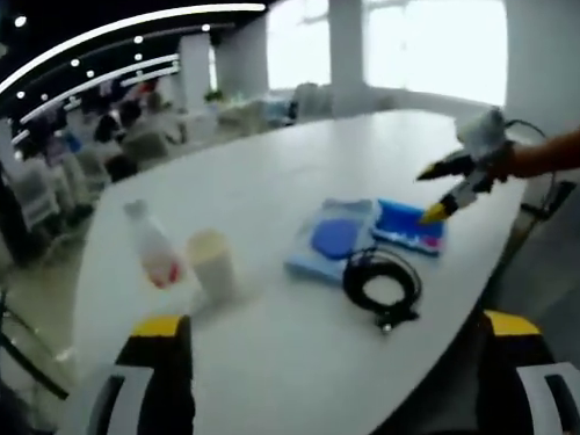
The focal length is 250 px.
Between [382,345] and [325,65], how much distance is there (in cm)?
386.8

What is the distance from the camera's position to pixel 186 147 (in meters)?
2.111

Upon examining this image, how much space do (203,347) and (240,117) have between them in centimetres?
359.1

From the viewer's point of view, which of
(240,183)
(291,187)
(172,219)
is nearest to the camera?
(172,219)

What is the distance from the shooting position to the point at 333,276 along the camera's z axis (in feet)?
1.104

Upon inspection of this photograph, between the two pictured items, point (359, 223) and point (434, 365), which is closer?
point (434, 365)

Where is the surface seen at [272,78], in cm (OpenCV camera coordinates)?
(-44.7, -271.3, 429.8)

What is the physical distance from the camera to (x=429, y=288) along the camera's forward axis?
0.299 m

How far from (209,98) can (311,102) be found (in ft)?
5.936

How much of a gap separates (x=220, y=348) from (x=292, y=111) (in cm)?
282.4

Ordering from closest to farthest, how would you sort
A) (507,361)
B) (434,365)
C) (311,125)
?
(507,361) < (434,365) < (311,125)

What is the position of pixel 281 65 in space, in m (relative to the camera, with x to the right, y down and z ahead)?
(-0.267, -2.803, 3.964)

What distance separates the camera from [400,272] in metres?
0.328

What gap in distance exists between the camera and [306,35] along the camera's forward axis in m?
3.202

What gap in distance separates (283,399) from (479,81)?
2.712 m

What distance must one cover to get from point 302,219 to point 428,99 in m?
2.532

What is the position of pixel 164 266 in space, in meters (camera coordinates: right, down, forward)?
(-0.156, 0.058, 0.270)

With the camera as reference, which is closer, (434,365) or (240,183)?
(434,365)

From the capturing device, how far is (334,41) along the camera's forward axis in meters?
2.722

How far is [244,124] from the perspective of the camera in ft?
11.279

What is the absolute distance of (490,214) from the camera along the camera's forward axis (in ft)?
1.386

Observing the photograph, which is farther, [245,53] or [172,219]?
[245,53]

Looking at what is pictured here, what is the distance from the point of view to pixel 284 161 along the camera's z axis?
81.5 centimetres
